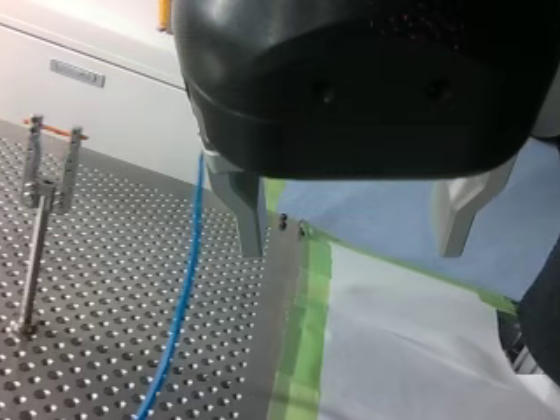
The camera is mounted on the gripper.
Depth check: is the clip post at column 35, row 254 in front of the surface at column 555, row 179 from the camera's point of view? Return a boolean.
true

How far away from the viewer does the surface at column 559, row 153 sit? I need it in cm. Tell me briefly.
Depth: 112.7 cm.

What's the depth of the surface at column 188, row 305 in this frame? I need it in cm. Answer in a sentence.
Its depth is about 51.5 cm.

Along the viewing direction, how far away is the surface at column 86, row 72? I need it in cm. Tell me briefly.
Depth: 118.7 cm.

